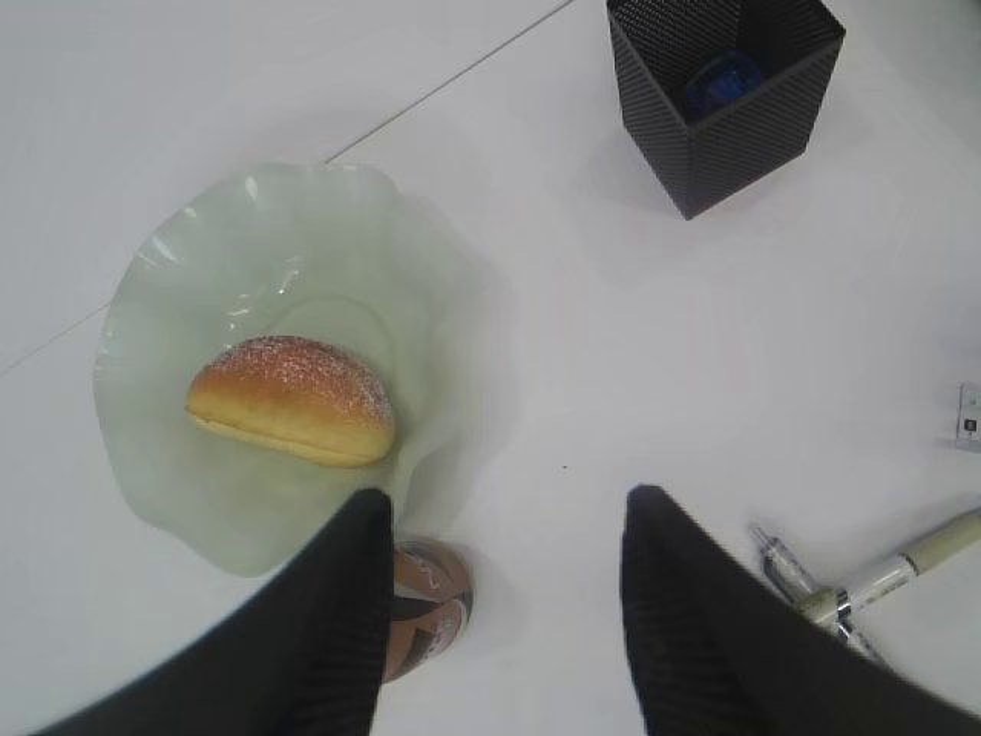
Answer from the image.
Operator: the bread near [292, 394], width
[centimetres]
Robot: Approximately 5.9 cm.
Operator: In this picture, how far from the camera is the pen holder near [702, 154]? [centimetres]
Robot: 33.7 cm or so.
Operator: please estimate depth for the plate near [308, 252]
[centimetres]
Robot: Looks like 44.6 cm.
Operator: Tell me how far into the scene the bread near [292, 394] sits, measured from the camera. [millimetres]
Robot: Depth: 378 mm.
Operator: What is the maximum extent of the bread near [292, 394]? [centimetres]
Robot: I'd say 10.5 cm.
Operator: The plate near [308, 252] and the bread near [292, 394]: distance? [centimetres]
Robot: About 10.5 cm.
